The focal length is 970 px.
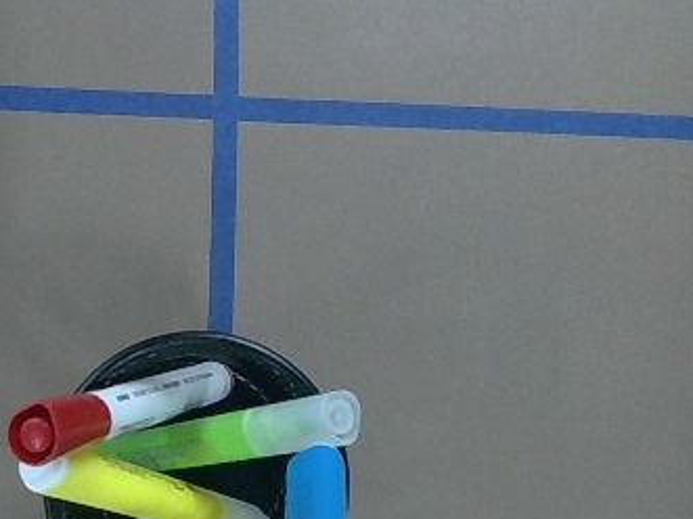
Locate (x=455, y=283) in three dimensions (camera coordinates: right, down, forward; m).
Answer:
(0.044, 0.010, 0.402)

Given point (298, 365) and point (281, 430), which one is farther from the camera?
point (298, 365)

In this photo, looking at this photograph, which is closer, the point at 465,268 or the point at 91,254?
the point at 91,254

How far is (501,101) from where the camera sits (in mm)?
415

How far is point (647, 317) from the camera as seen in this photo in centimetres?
41.6

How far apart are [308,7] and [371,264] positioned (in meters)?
0.109

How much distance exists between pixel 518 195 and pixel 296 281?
9.9cm

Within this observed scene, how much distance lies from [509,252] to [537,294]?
0.020 meters

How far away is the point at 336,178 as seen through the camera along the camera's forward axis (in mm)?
397

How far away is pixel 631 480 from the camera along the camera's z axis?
405 mm

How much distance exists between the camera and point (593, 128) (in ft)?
1.384

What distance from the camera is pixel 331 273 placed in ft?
1.287

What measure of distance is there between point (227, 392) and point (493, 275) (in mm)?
137

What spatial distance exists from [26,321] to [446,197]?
177mm

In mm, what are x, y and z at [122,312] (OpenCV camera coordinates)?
(-88, 21, 374)

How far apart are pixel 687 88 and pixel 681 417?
0.454ft

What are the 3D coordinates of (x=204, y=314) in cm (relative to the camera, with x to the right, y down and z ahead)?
(-5.6, 2.2, 38.0)

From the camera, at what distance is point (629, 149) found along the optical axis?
42.4 centimetres

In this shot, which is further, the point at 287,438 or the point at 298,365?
the point at 298,365

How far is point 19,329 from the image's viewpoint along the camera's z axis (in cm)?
36.5

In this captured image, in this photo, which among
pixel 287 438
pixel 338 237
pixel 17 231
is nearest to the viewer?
pixel 287 438

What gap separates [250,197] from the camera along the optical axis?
1.278 ft

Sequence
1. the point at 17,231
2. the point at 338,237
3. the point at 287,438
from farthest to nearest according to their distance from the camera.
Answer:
the point at 338,237, the point at 17,231, the point at 287,438
